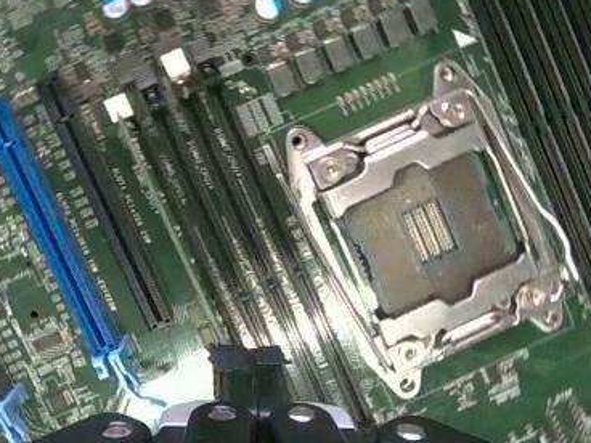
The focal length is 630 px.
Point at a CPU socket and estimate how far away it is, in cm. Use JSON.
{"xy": [427, 225], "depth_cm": 21.8}
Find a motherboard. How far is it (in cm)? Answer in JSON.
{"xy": [307, 101], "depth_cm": 21.5}
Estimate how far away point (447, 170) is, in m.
0.22
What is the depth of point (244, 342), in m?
0.22
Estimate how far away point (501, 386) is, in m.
0.22
